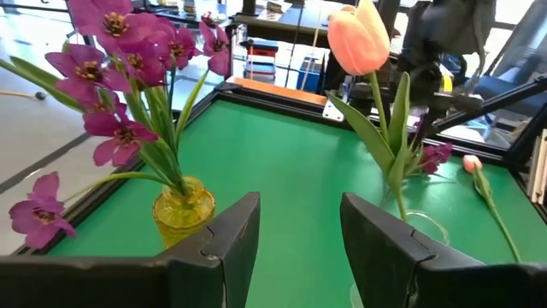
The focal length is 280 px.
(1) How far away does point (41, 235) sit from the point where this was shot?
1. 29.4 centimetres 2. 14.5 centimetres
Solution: 2
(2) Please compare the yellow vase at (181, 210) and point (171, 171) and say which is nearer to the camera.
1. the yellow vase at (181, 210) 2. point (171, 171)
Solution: 2
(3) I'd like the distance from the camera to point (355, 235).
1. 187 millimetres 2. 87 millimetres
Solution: 2
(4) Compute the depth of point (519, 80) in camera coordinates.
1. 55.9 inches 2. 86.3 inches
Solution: 2
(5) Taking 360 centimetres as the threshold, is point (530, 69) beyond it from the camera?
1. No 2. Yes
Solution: 1
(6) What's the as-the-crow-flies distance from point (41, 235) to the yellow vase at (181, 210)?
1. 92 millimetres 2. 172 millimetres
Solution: 2
